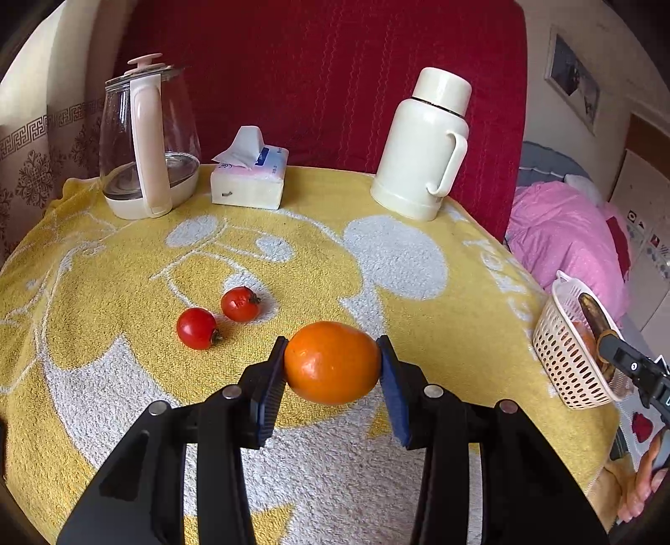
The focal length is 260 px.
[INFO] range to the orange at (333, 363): 3.8 inches
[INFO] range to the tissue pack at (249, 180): 11.3 inches
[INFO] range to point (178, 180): 10.4 inches
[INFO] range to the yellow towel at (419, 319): 9.0 inches
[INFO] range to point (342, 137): 30.0 inches
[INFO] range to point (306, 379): 3.7 inches
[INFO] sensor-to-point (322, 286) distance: 9.2 inches
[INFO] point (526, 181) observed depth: 46.1 inches
